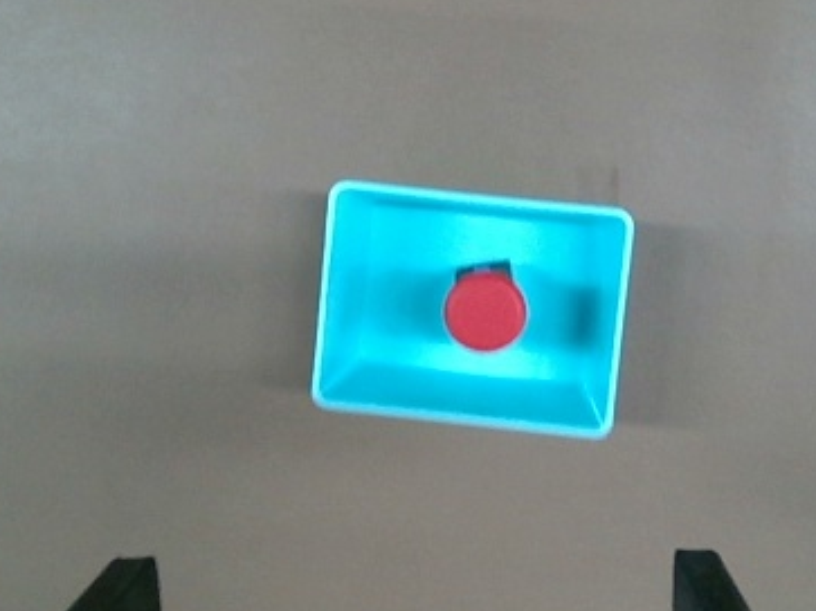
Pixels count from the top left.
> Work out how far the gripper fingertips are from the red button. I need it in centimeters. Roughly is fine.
25 centimetres
